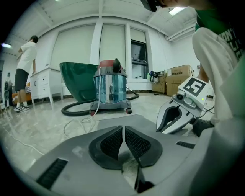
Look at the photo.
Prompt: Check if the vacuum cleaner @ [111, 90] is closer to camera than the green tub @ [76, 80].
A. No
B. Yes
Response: B

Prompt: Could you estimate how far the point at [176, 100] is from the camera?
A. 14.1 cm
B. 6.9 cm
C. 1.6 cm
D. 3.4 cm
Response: A

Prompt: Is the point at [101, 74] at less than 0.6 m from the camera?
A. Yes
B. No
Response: A

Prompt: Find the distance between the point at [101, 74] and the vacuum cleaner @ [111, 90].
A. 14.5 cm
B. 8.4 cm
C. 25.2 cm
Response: A

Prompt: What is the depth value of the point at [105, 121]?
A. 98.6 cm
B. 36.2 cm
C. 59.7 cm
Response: B

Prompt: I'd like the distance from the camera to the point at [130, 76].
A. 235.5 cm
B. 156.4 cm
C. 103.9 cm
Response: B

